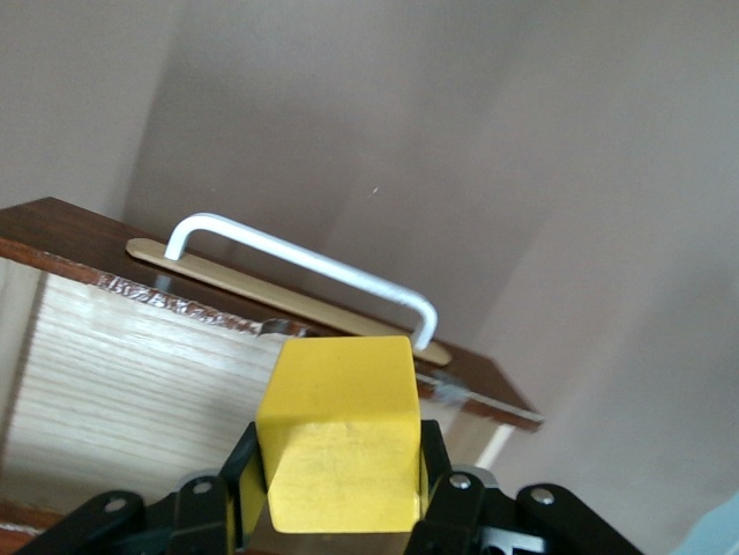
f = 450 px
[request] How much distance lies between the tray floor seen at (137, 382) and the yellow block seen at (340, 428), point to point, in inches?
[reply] Just about 9.0 in.
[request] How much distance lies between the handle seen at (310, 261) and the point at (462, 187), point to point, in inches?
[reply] Just about 7.8 in.
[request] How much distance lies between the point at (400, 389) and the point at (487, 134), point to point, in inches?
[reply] Just about 11.9 in.
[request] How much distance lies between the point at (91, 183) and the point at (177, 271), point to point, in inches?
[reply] Just about 7.3 in.
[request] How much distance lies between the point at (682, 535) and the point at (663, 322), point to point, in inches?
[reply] Just about 14.8 in.
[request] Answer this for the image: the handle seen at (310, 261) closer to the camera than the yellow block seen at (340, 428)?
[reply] nope
